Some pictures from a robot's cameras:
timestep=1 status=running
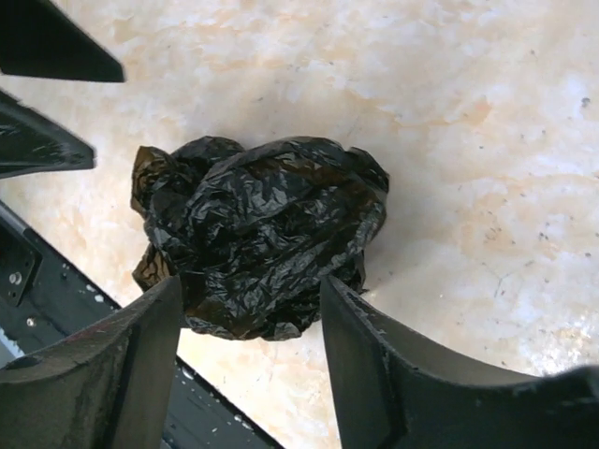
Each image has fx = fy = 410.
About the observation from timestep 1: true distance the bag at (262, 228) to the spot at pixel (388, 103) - 0.164 metres
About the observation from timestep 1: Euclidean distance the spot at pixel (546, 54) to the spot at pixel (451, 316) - 0.174 metres
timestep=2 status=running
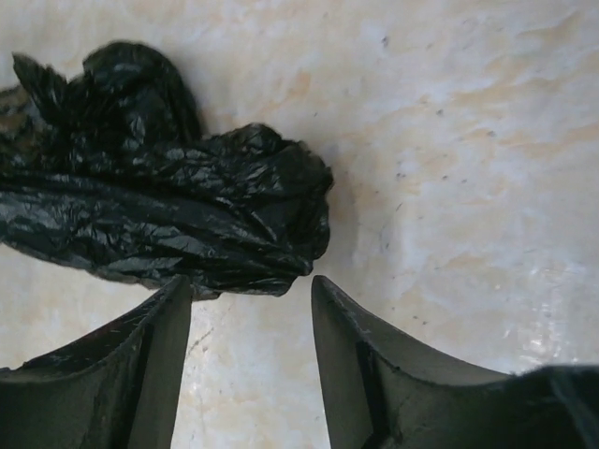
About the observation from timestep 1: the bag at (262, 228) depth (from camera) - 0.188 metres
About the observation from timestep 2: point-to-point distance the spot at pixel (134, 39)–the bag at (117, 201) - 0.166 metres
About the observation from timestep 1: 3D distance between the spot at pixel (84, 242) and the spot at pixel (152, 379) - 0.359 metres
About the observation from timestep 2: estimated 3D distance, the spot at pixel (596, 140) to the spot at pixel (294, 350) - 0.198 metres
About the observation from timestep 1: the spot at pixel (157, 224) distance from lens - 0.224 metres
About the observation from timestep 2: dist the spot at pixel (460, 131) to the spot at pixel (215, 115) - 0.158 metres
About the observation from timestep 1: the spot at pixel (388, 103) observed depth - 0.299 metres
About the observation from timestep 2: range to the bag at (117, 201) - 0.215 metres
